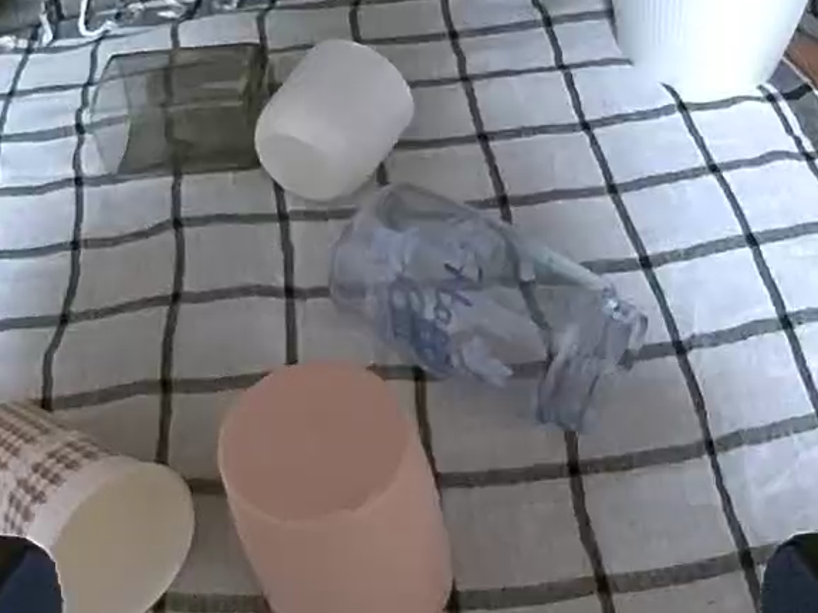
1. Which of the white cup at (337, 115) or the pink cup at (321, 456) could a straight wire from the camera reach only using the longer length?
the white cup
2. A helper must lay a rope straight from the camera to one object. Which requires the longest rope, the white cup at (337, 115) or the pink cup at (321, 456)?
the white cup
